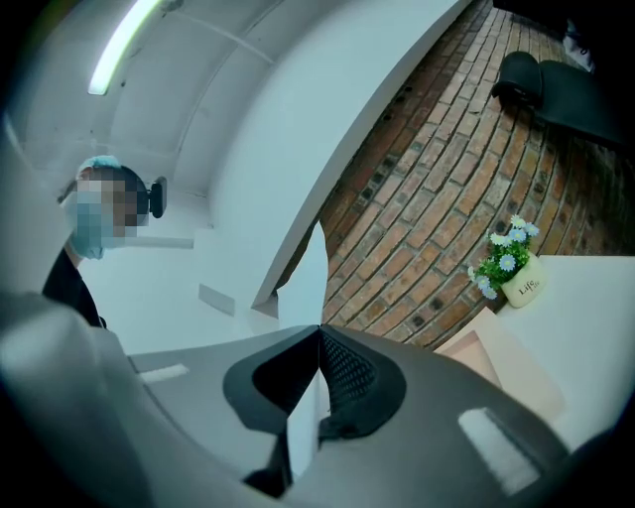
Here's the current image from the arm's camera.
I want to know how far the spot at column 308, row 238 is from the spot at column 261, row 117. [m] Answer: approximately 0.965 m
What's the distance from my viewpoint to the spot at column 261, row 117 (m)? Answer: approximately 0.812 m
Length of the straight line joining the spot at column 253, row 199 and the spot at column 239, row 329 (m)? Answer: approximately 0.714 m
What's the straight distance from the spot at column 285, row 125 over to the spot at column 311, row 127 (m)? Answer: approximately 0.225 m
